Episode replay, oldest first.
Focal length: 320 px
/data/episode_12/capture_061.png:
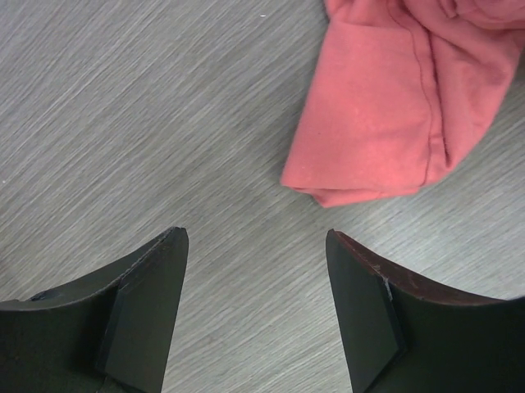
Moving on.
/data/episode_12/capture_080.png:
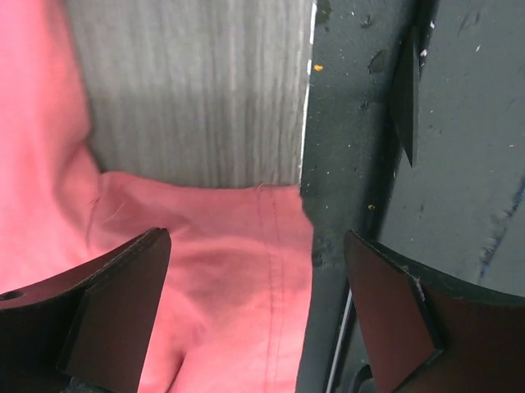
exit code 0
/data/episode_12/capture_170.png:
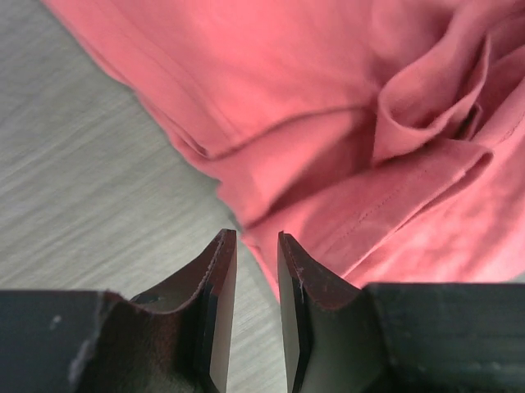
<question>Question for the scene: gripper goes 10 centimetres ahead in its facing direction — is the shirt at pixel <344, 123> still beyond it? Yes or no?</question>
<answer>no</answer>
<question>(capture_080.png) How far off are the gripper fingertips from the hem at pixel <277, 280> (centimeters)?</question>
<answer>roughly 3.5 centimetres</answer>
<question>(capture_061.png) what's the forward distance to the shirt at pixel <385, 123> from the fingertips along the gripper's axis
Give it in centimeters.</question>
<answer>roughly 6.6 centimetres</answer>
